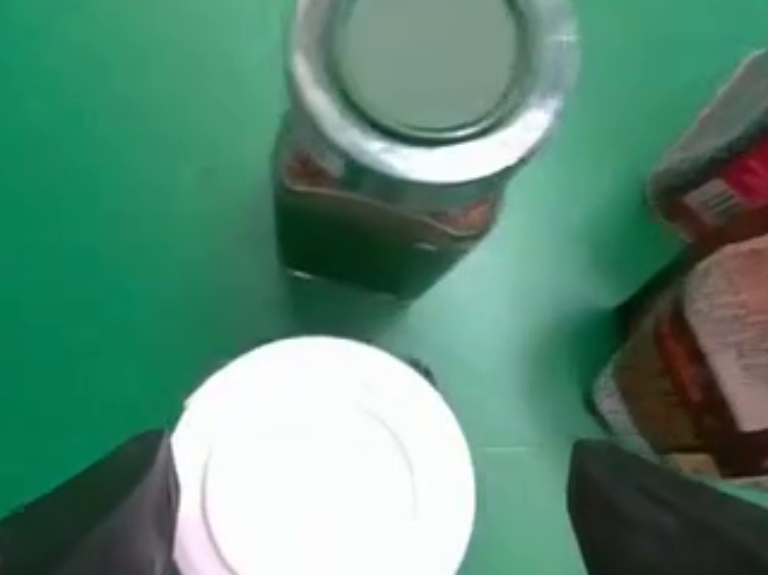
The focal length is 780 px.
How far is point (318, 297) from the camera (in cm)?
21.8
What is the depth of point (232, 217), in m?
0.220
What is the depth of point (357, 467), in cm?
10.9
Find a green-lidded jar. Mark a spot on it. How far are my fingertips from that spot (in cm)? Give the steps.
Where the fingertips would meet: at (381, 465), depth ≈ 10.9 cm
Green-lidded jar: at (434, 30), depth ≈ 11.5 cm
Forward = object depth - fingertip depth = 11.5 - 10.9 = 0.6 cm
Right of the fingertips ≈ 0.8 cm
Down from the fingertips ≈ -6.3 cm
Straight-line distance = √(forward² + right² + down²) = √(0.6² + 0.8² + (-6.3)²) = 6.4 cm
